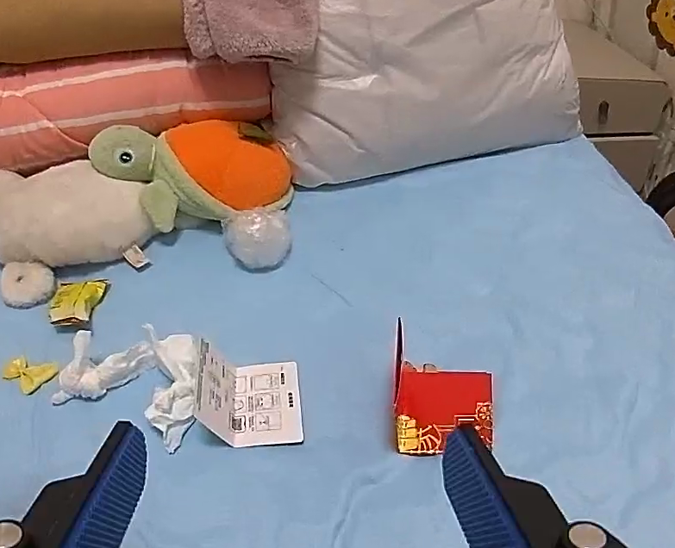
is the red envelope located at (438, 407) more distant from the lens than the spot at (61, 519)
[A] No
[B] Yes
[B] Yes

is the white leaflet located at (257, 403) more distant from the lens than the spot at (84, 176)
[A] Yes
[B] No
[B] No

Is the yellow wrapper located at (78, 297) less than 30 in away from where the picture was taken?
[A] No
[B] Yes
[B] Yes

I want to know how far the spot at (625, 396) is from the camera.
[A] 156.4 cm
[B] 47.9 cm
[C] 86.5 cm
[B] 47.9 cm

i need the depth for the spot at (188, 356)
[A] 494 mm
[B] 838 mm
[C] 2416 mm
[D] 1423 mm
[A] 494 mm

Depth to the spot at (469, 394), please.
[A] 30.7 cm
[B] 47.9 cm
[B] 47.9 cm

